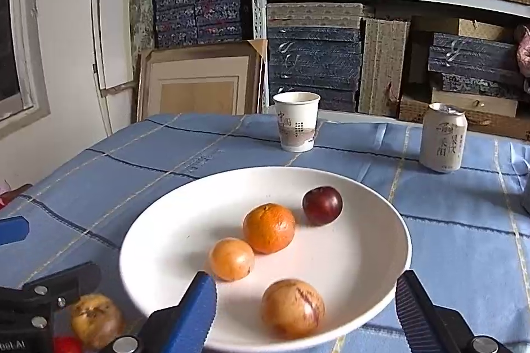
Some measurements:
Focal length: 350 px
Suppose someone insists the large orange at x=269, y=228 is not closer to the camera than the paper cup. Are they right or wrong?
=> Wrong.
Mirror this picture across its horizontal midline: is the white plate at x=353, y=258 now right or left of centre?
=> Right.
